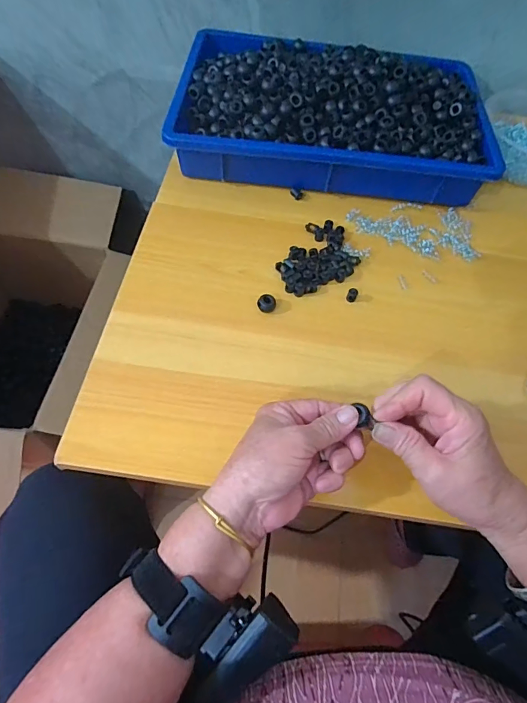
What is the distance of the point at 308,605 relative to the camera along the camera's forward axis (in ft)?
2.44

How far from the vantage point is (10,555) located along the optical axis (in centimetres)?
34.8

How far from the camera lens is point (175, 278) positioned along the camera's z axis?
42.5cm

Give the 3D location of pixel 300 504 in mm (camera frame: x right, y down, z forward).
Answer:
(26, 106, 293)

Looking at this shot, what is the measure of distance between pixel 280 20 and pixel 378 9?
130 millimetres

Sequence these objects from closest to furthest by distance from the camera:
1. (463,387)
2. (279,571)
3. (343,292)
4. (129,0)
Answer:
(463,387), (343,292), (129,0), (279,571)

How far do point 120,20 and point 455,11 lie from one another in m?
0.45

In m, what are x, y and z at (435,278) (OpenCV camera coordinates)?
(0.181, -0.077, 0.446)

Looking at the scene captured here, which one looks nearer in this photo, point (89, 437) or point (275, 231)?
point (89, 437)

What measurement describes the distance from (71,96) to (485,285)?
698 millimetres

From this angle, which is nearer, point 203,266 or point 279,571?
point 203,266

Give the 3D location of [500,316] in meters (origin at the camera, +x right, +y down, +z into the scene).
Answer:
(0.239, -0.035, 0.427)

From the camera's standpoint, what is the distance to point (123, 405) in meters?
0.35

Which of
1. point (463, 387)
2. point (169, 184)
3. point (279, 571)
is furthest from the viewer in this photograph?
point (279, 571)

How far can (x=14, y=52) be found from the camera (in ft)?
2.15

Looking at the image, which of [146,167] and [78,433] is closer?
[78,433]

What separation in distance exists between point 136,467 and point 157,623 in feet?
0.37

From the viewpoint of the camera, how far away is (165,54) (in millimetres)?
626

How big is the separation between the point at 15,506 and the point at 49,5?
2.174 feet

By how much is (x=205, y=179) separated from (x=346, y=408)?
0.33m

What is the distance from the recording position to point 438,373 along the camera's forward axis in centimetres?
39.2

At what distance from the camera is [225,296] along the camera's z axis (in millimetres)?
420

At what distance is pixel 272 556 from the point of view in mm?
763
